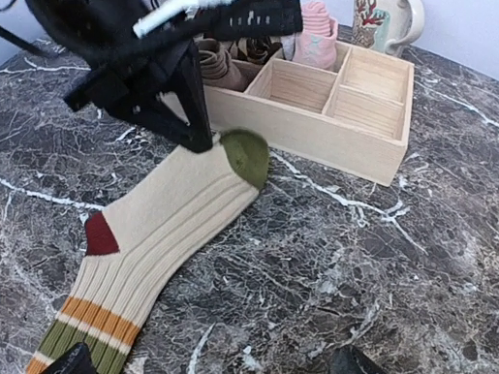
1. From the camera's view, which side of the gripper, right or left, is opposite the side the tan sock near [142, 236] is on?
right
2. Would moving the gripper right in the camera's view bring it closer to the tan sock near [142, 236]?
no
